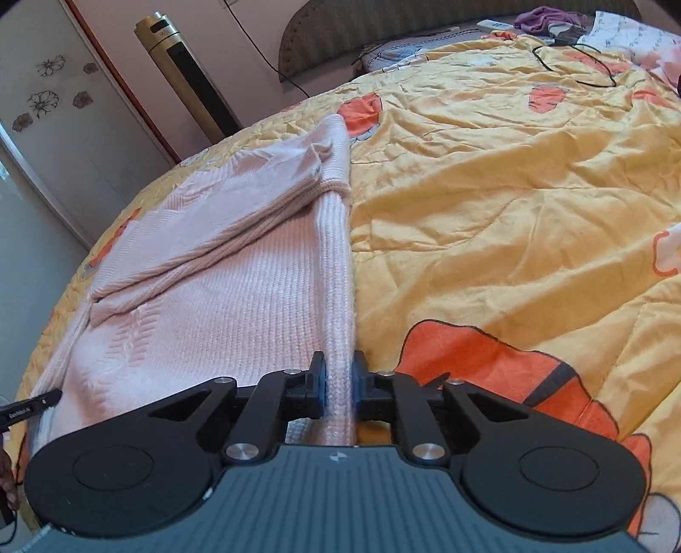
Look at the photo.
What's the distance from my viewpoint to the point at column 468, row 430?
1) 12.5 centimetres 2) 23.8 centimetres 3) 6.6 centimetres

3) 6.6 centimetres

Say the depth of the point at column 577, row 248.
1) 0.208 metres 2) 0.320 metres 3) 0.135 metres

3) 0.135 metres

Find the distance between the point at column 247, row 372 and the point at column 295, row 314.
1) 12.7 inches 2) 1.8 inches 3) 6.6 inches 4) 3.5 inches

2) 1.8 inches

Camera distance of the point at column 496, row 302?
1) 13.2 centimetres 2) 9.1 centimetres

1) 13.2 centimetres

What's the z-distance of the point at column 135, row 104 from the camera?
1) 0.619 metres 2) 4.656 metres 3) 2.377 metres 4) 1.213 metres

4) 1.213 metres

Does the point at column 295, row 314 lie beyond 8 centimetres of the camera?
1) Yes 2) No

1) Yes

